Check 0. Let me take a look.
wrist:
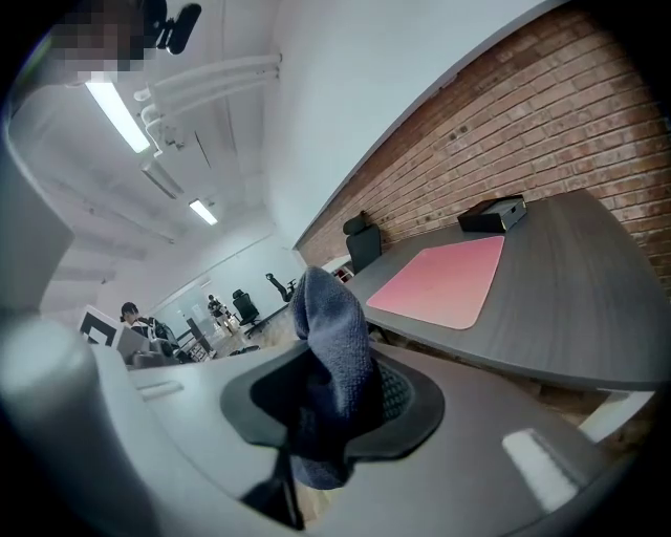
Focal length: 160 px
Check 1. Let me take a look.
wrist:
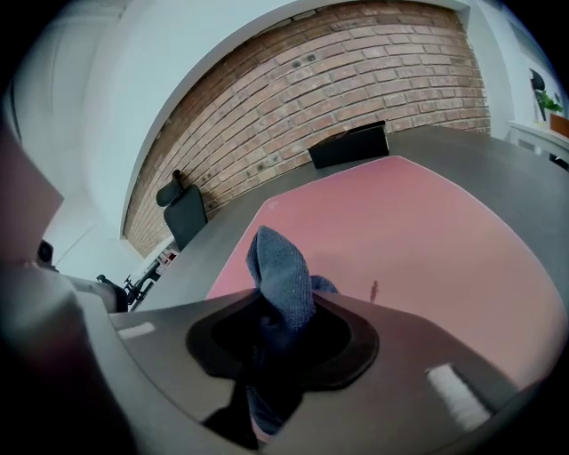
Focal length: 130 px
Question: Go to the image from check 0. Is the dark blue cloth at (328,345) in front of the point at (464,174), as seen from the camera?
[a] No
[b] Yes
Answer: b

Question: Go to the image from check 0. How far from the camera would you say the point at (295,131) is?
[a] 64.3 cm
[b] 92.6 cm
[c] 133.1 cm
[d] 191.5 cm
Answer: c

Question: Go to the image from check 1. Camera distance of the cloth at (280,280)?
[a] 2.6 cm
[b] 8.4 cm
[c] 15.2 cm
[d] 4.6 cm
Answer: b

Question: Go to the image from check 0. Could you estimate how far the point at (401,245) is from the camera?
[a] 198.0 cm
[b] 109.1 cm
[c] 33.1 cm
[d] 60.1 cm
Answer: b

